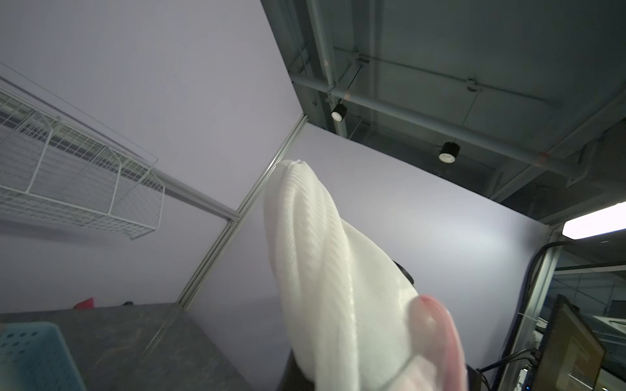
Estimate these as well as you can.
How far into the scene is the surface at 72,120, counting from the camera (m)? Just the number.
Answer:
0.419
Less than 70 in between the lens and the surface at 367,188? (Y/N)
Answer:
Y
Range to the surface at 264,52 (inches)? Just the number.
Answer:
28.7
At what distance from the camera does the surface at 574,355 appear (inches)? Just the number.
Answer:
21.0
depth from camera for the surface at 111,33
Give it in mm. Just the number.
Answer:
416
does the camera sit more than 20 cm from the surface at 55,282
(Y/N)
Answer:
Y
